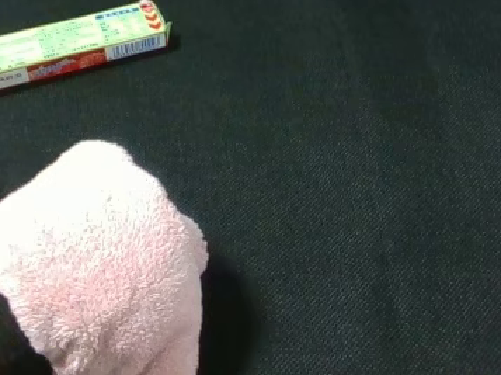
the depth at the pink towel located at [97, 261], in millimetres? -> 349
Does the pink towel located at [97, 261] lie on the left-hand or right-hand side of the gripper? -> left
